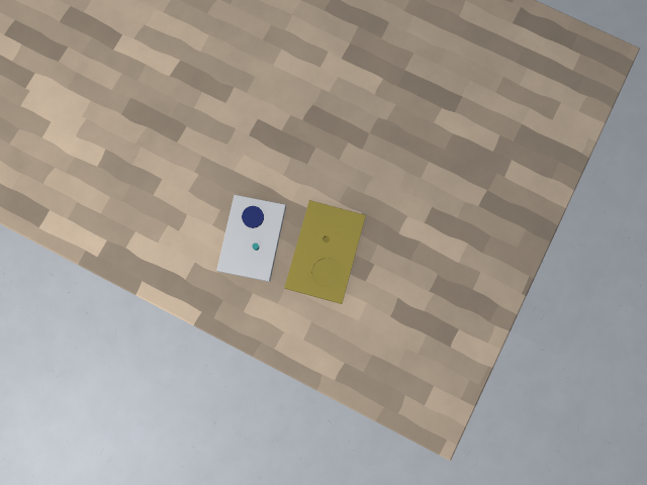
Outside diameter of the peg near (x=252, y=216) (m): 0.028
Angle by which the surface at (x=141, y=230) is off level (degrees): 0
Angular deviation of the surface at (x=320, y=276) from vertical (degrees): 89
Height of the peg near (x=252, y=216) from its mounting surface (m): 0.006
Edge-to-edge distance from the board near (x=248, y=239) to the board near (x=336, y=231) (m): 0.021
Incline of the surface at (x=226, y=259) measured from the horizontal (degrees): 0
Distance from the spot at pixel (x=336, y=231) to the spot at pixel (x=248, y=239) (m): 0.113
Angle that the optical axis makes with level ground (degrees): 80
